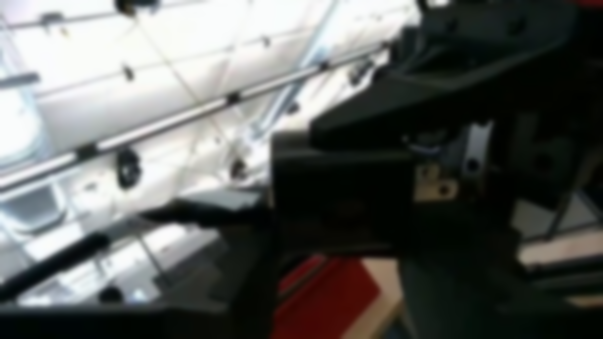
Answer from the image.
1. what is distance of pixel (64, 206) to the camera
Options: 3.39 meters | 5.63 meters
3.39 meters
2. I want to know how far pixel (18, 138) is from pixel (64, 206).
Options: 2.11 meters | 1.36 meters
1.36 meters
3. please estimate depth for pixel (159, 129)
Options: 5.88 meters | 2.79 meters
2.79 meters
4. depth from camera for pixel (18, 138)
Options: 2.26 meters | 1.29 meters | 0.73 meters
2.26 meters
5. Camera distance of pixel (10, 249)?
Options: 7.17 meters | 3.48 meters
3.48 meters
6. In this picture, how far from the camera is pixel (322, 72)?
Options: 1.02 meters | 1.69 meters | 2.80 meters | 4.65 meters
4.65 meters
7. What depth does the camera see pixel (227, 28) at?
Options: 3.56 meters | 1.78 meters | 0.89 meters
3.56 meters
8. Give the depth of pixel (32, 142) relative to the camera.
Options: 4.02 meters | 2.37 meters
2.37 meters
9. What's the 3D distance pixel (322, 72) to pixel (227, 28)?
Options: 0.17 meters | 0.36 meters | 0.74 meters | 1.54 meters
1.54 meters
